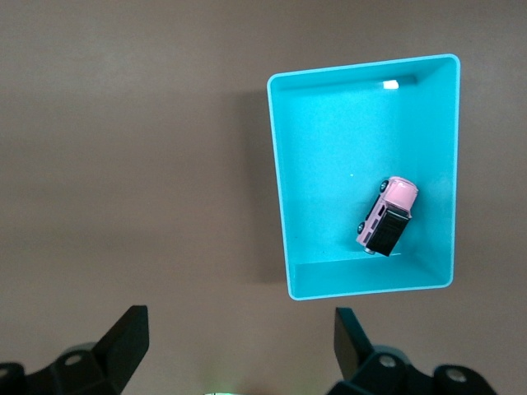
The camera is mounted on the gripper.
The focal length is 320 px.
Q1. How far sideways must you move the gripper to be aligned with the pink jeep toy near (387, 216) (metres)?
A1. 0.201 m to the right

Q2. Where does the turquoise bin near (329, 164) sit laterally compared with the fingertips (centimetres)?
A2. 12.1 cm to the right

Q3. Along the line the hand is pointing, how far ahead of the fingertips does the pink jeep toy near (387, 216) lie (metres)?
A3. About 0.325 m

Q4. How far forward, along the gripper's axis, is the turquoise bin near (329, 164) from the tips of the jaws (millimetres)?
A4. About 374 mm

